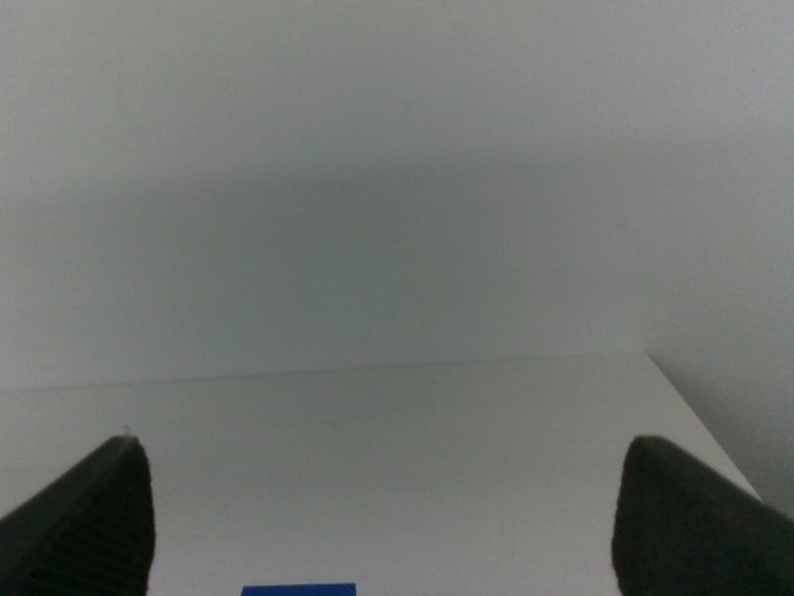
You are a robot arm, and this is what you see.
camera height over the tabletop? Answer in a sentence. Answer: It's 0.288 m up.
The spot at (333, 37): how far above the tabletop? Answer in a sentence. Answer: Its height is 0.276 m.
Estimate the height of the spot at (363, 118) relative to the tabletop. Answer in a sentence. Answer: It's 0.215 m up.
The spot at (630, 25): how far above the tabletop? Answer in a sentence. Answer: It's 0.266 m up.
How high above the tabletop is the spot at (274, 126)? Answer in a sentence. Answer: Its height is 0.214 m.
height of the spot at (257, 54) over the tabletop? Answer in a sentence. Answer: It's 0.269 m up.
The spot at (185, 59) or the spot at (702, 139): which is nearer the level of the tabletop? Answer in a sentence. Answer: The spot at (702, 139) is lower.
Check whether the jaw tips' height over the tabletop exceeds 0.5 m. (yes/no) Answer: no
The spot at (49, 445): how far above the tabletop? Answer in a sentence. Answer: Its height is 0.000 m.
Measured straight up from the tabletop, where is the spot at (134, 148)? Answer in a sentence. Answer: It's 0.206 m up.
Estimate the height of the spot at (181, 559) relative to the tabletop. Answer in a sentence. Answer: Its height is 0.000 m.
